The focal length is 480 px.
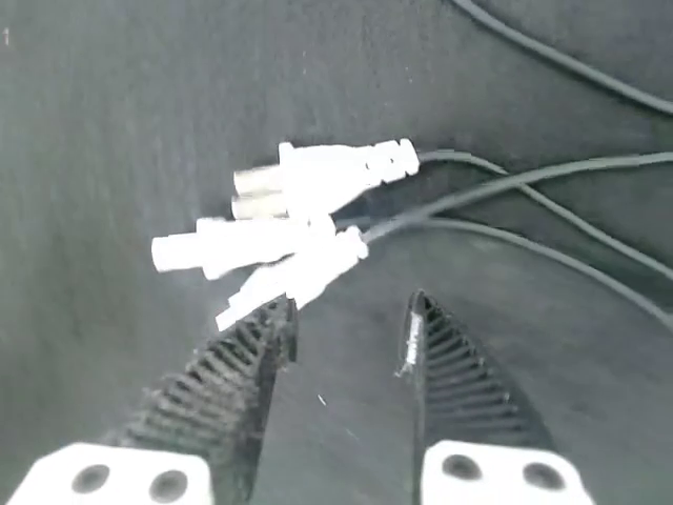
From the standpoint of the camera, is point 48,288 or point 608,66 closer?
point 608,66

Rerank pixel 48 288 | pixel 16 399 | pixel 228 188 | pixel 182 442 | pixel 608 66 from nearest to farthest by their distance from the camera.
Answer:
1. pixel 182 442
2. pixel 608 66
3. pixel 228 188
4. pixel 48 288
5. pixel 16 399

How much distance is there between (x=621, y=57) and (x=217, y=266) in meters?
0.126

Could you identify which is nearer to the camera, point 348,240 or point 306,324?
point 348,240

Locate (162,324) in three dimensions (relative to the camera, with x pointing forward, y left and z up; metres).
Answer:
(0.172, 0.060, -0.028)

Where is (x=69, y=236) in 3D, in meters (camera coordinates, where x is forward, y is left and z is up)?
(0.162, 0.088, 0.003)

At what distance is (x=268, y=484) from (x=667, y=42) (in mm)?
201

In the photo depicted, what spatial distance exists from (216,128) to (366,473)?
0.461 ft

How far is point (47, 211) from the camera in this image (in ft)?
0.523

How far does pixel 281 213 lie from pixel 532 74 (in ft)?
0.259

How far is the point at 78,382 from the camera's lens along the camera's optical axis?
0.186m

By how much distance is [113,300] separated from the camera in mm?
170

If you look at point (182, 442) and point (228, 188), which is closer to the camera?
point (182, 442)

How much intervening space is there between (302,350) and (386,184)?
0.067m

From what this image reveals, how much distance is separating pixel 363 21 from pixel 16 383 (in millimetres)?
185

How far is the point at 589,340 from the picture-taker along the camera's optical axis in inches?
6.16

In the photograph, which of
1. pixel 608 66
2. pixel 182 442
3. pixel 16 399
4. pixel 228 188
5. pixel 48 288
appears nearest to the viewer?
pixel 182 442

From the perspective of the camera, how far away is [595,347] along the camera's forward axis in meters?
0.157

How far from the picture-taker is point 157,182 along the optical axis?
15.1cm

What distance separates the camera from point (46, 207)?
0.521 feet

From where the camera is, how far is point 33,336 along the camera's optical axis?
17.9 cm

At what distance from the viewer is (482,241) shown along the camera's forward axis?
5.82 inches

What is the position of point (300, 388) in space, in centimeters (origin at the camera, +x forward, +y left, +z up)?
(17.6, 1.1, -5.3)
